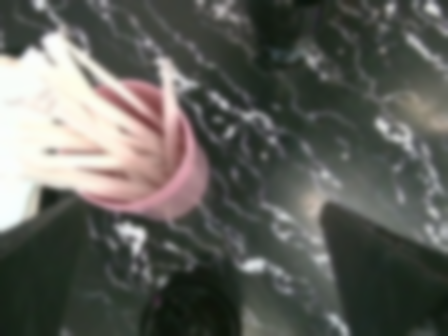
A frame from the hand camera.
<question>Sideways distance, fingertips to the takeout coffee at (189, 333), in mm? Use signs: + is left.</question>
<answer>+17</answer>
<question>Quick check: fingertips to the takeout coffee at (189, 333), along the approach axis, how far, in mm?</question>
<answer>35</answer>
